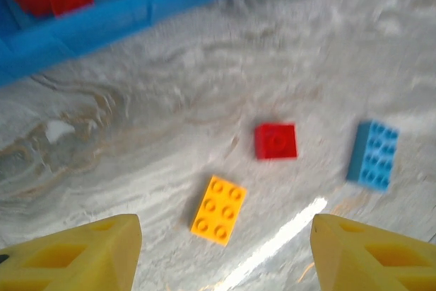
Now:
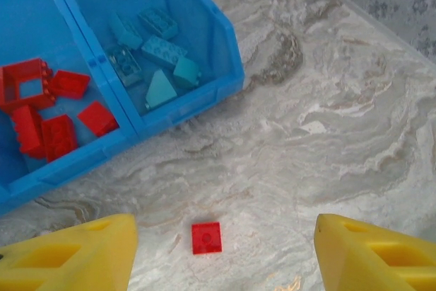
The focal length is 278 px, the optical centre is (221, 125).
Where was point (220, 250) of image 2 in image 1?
[294, 156]
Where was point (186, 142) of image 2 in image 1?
[241, 23]
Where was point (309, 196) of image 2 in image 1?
[380, 104]
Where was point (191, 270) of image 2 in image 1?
[252, 177]
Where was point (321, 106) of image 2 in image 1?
[398, 1]
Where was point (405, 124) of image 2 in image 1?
out of view
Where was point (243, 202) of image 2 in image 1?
[310, 105]
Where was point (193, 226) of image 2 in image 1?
[261, 126]
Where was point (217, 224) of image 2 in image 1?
[291, 126]
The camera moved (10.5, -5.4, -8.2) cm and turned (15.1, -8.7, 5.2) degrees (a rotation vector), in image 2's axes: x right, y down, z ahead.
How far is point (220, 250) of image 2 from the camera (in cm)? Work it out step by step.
In image 1: (294, 156)
Lens distortion: small
Corrected for the turn = (294, 156) rotated by (-15.1, 8.7, -5.2) degrees = (355, 229)
Shift in x = 355 − 220 = 135 px
Pixels from centre = 355 − 221 = 134 px
Depth = (focal length × move right − pixels from centre × move ahead) / shift = (278 × 10.5 − 134 × (-8.2)) / 135 = (2919 − (-1098.8)) / 135 = 4017.8 / 135 = 29.8 cm
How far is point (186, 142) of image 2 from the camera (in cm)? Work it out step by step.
In image 1: (241, 23)
Lens distortion: small
Corrected for the turn = (241, 23) rotated by (-15.1, 8.7, -5.2) degrees = (276, 96)
Shift in x = 276 − 186 = 90 px
Pixels from centre = 276 − 221 = 55 px
Depth = (focal length × move right − pixels from centre × move ahead) / shift = (278 × 10.5 − 55 × (-8.2)) / 90 = (2919 − (-451)) / 90 = 3370 / 90 = 37.4 cm
